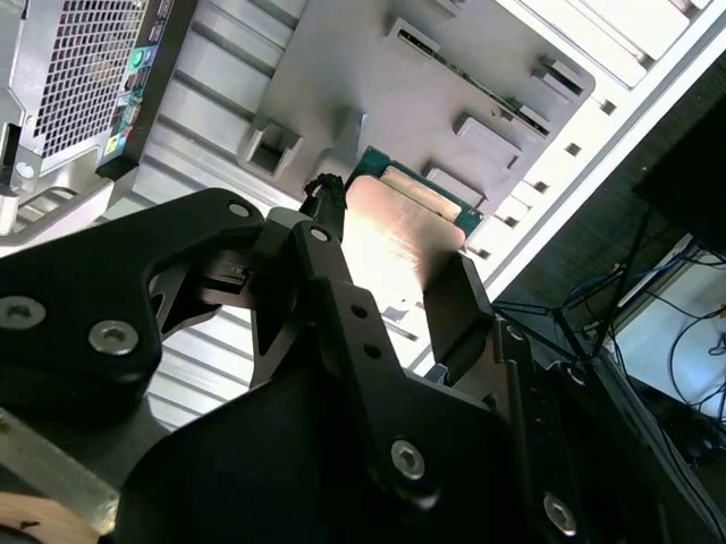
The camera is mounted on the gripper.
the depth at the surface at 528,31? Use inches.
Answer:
12.8 inches
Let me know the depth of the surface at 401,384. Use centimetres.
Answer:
7.8 centimetres
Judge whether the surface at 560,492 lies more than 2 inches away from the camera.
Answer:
Yes
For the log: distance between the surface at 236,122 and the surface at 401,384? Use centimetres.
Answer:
34.3 centimetres
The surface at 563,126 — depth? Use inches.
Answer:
14.2 inches
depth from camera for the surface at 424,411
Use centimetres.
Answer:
8.4 centimetres
